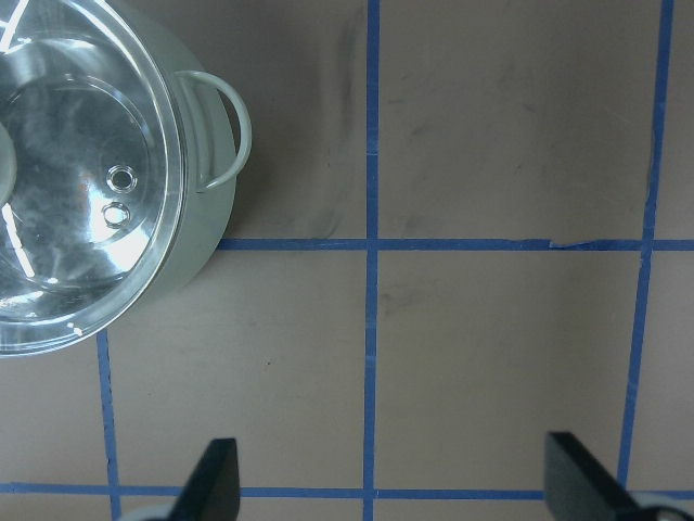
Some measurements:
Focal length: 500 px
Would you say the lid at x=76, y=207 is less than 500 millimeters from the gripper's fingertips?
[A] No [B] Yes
B
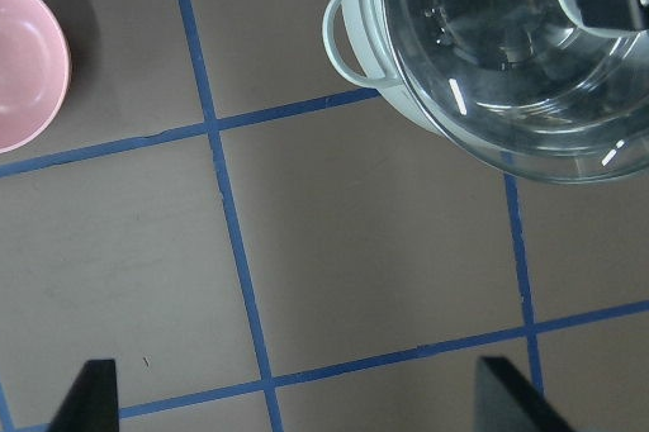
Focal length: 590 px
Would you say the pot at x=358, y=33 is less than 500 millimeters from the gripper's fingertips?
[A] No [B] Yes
B
